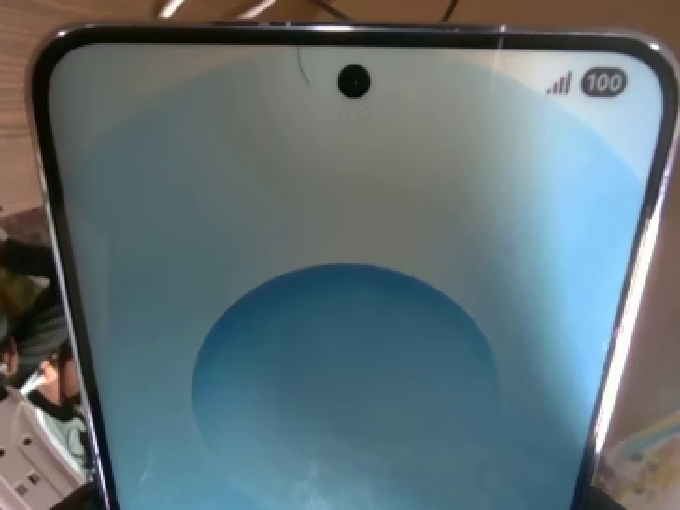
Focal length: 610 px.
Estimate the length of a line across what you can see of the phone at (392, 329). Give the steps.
Physical span ≈ 7.1 cm
Edges: (73, 329), (630, 329)
Span in the image = 630 − 73 = 557 px
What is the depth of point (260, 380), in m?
0.08
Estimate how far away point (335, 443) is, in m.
0.09
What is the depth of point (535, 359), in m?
0.08
